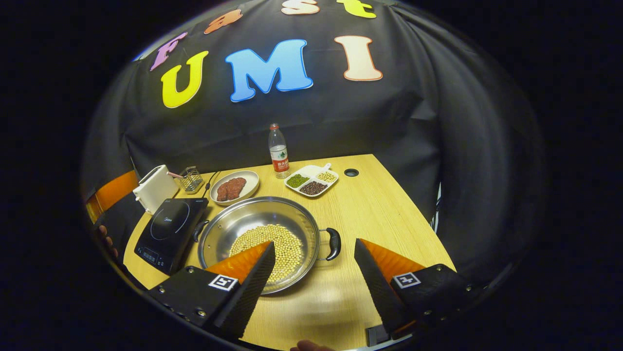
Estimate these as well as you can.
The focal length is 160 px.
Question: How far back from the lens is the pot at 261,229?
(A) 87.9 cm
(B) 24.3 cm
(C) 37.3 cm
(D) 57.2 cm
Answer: (C) 37.3 cm

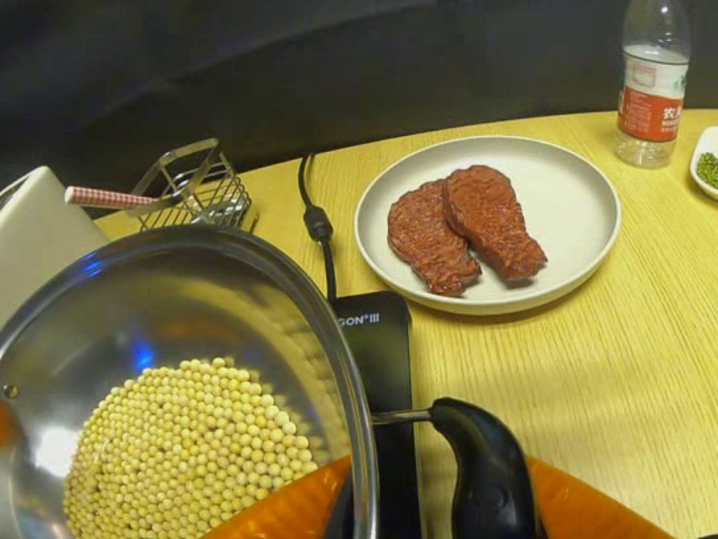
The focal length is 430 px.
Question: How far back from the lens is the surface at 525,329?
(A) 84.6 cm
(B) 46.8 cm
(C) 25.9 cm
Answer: (C) 25.9 cm

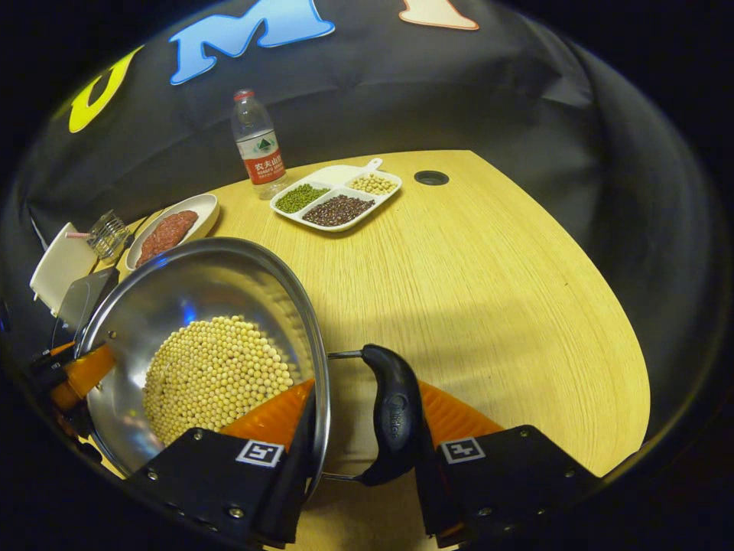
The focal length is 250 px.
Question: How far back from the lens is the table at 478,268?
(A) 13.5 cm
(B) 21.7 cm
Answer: (B) 21.7 cm

